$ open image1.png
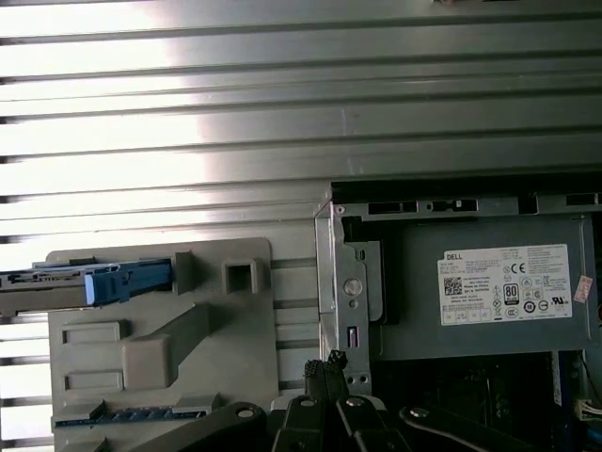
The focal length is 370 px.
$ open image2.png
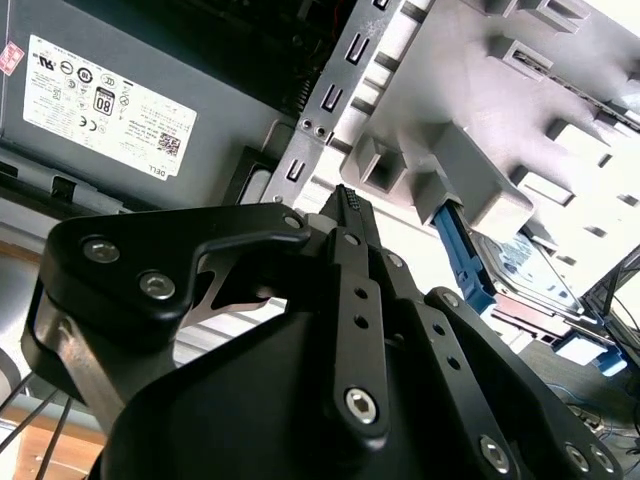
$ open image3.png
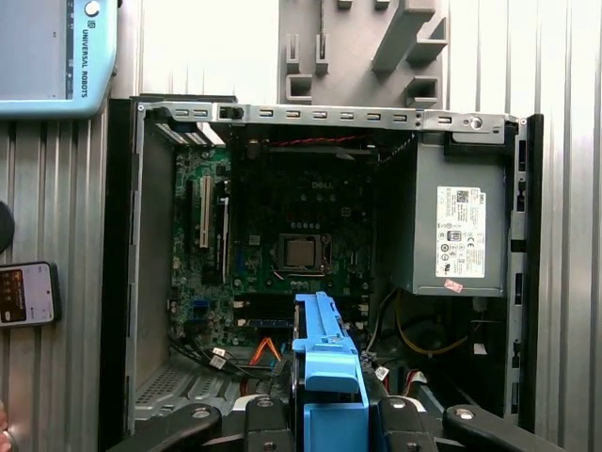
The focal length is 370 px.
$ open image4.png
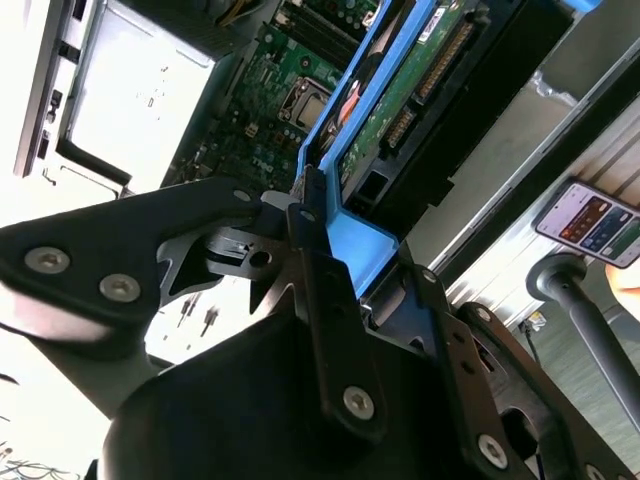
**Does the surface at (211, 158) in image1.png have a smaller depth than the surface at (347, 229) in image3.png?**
yes

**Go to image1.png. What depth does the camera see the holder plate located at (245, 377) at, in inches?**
14.0

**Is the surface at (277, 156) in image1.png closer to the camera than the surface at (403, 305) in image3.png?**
yes

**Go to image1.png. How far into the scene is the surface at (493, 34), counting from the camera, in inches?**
14.8

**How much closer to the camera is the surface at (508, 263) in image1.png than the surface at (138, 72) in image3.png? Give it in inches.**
10.2

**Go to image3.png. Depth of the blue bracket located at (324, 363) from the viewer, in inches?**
5.0

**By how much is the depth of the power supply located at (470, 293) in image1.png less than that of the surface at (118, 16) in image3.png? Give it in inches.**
9.1

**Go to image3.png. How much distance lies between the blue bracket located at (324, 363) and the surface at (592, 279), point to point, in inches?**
20.1

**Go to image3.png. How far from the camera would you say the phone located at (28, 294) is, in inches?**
17.9

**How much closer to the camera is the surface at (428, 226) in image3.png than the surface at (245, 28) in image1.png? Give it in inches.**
2.0

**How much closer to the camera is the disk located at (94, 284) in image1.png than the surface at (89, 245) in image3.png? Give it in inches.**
10.5

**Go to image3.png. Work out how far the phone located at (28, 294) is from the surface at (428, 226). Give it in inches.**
18.7

